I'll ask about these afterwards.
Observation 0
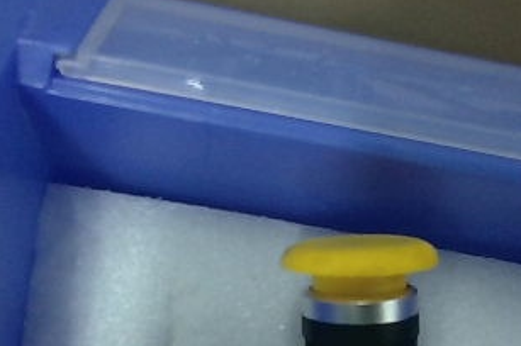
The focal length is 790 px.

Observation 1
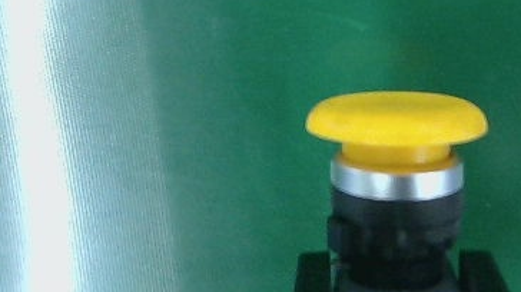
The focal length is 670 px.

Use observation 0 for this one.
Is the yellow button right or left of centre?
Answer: right
